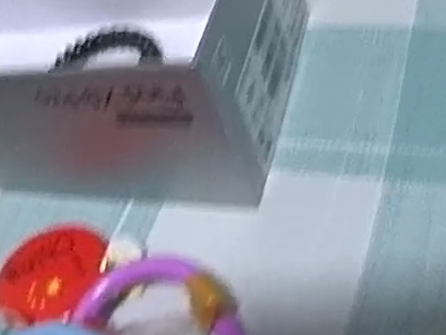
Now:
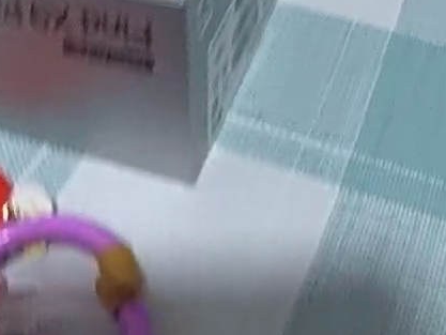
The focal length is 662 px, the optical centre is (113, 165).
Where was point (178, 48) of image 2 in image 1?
[205, 101]
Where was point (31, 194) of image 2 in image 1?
[123, 245]
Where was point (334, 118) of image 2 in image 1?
[370, 119]
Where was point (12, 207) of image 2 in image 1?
[108, 259]
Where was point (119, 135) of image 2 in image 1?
[184, 180]
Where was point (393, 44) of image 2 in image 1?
[414, 37]
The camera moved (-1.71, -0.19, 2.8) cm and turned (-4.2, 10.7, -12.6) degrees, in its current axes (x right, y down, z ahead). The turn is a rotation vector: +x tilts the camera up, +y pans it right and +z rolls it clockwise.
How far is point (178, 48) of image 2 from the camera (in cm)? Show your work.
Same point in image 1: (205, 101)
Lens distortion: small
Without the rotation = (205, 101) rotated by (4.2, -10.7, 12.6) degrees = (99, 61)
Disparity in x = 99 - 178 = -79 px
Pixels from centre = 99 - 113 = -14 px
Depth = (focal length * move right - pixels from centre * move ahead) / disparity = (662 * (-1.71) - (-14) * 2.8) / (-79) = (-1132.02 - (-39.2)) / (-79) = -1092.82 / (-79) = 13.8 cm
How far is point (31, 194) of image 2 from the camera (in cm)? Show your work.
Same point in image 1: (123, 245)
Lens distortion: small
Without the rotation = (123, 245) rotated by (4.2, -10.7, 12.6) degrees = (-13, 184)
Disparity in x = -13 - 31 = -44 px
Pixels from centre = -13 - 113 = -126 px
Depth = (focal length * move right - pixels from centre * move ahead) / disparity = (662 * (-1.71) - (-126) * 2.8) / (-44) = (-1132.02 - (-352.8)) / (-44) = -779.22 / (-44) = 17.7 cm
